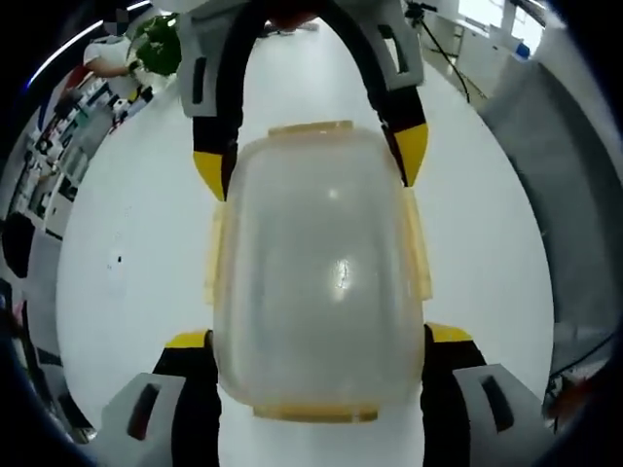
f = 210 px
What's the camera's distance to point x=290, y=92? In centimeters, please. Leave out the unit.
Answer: 27.3
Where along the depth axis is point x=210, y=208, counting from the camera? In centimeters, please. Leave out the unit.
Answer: 20.5
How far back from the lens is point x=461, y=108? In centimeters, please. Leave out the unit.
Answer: 23.4
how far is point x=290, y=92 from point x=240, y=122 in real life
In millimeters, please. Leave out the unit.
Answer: 232
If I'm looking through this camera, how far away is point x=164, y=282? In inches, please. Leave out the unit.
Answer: 7.1
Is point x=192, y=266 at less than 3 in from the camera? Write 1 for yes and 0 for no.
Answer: 0
